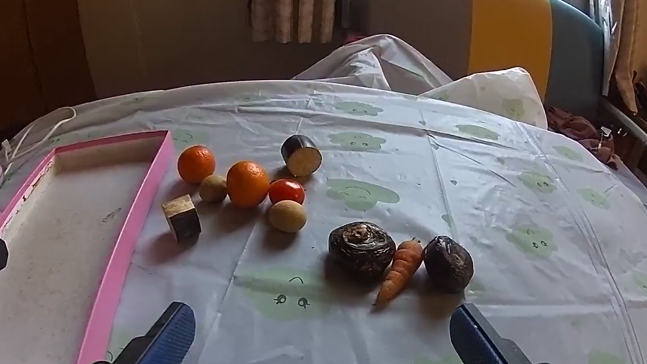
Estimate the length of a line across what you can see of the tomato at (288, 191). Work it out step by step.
True size: about 3.0 cm
Edges: (268, 192), (304, 191)
Size in pixels = sqrt((304 - 268)^2 + (192 - 191)^2) = 36 px
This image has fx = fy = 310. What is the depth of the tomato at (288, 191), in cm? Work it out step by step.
Depth = focal length * true size / size in pixels = 310 * 3.0 / 36 = 25.8 cm
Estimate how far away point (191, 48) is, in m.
1.171
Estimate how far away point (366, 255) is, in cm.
20.2
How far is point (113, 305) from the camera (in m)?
0.169
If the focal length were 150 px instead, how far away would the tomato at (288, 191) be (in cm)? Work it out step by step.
Depth = focal length * true size / size in pixels = 150 * 3.0 / 36 = 12.5 cm
